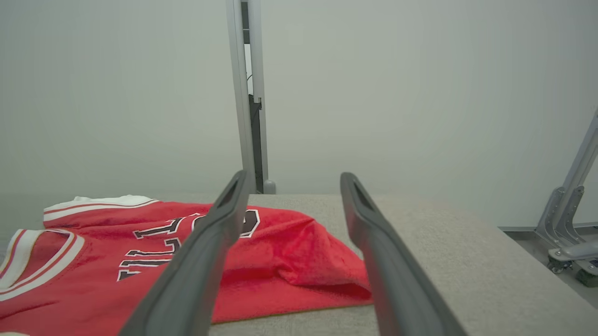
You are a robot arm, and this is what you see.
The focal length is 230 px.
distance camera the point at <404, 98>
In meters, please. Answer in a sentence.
Measured from the camera, the point at <404, 98> is 0.631 m away.
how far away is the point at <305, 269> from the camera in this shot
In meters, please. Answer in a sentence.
Looking through the camera, the point at <305, 269> is about 0.229 m away.
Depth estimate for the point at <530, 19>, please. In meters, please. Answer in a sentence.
In this image, the depth of the point at <530, 19> is roughly 0.543 m.
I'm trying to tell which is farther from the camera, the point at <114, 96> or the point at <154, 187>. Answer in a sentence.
As for the point at <114, 96> and the point at <154, 187>, the farther away is the point at <154, 187>.
